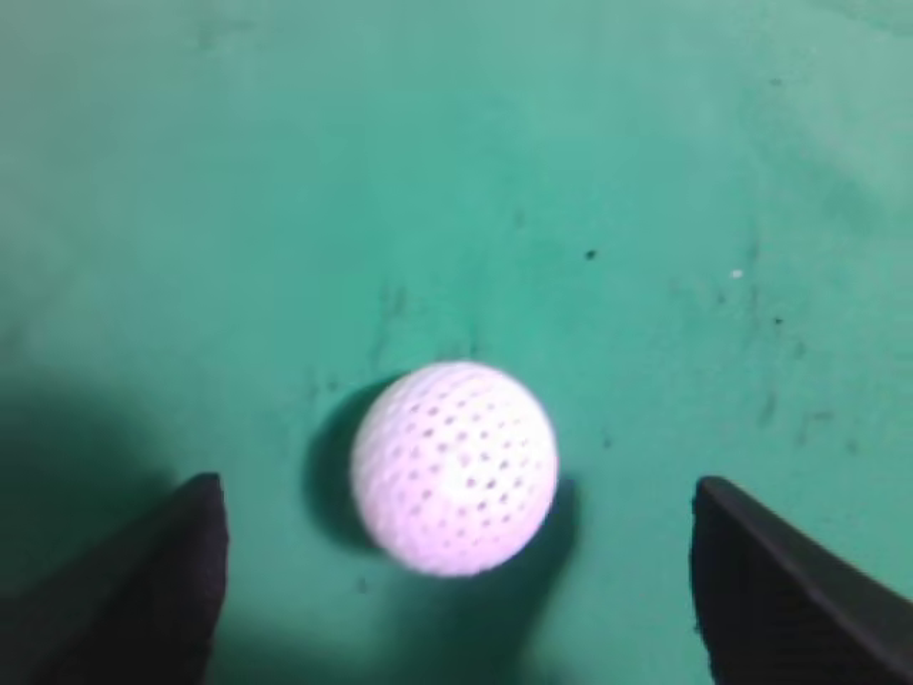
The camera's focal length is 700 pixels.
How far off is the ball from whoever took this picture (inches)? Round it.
Depth: 5 in.
